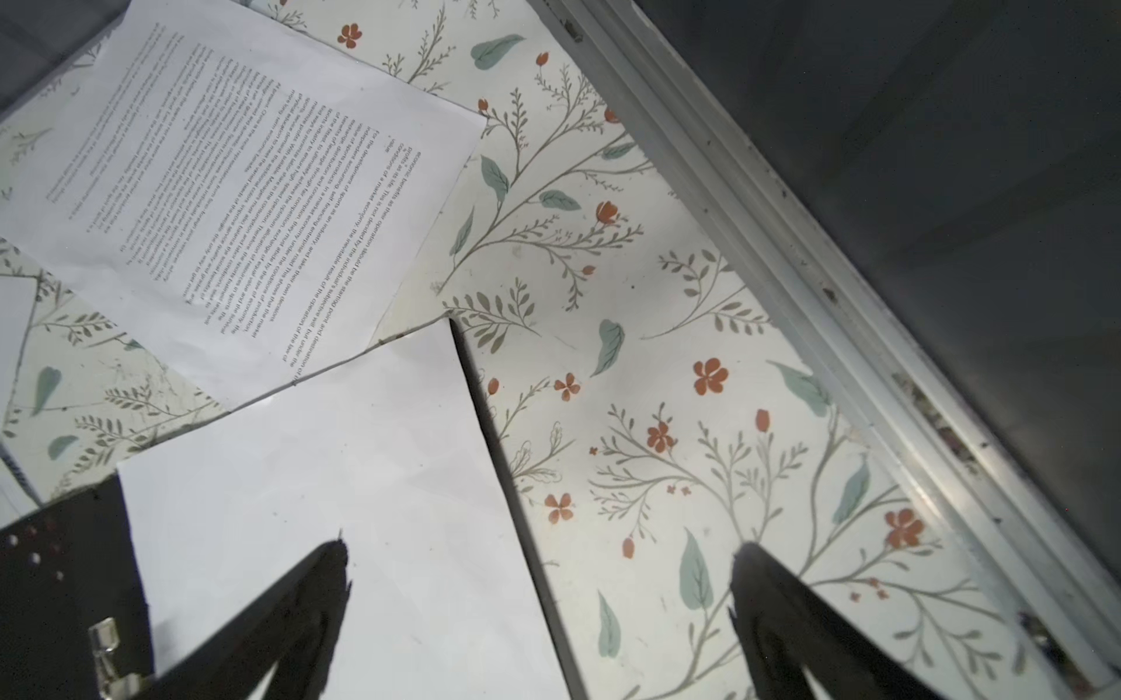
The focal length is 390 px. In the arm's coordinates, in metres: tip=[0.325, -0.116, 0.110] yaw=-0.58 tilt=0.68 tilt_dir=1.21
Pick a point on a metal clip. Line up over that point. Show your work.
Metal clip: pixel (103, 633)
Going straight down, the gripper lands at: (571, 494)
Gap right in the image ~ -0.244 m
Gap up in the image ~ -0.070 m
Image right, in the arm's axes = (cos(yaw), sin(yaw)) = (cos(-0.58), sin(-0.58)) = (0.836, -0.548)
Image up, in the arm's axes = (-sin(yaw), cos(yaw)) = (0.548, 0.836)
Move = gap right * image right + gap up * image up = -0.244 * (0.836, -0.548) + (-0.070) * (0.548, 0.836) = (-0.242, 0.075) m
New position = tip + move = (0.325, -0.116) + (-0.242, 0.075) = (0.083, -0.041) m
Length of the move = sqrt((-0.242)**2 + 0.075**2) = 0.253 m
Lined up to begin with (within 0.02 m)? 0.253 >= 0.02, so no
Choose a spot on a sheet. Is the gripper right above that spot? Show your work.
Sheet: pixel (239, 176)
Going straight down, the gripper lands at: (571, 494)
Gap right in the image ~ -0.206 m
Gap up in the image ~ 0.176 m
Image right, in the arm's axes = (cos(yaw), sin(yaw)) = (cos(-0.58), sin(-0.58)) = (0.836, -0.548)
Image up, in the arm's axes = (-sin(yaw), cos(yaw)) = (0.548, 0.836)
Move = gap right * image right + gap up * image up = -0.206 * (0.836, -0.548) + 0.176 * (0.548, 0.836) = (-0.076, 0.260) m
New position = tip + move = (0.325, -0.116) + (-0.076, 0.260) = (0.249, 0.144) m
Length of the move = sqrt((-0.076)**2 + 0.260**2) = 0.271 m
Lined up (within 0.02 m)? 0.271 >= 0.02, so no
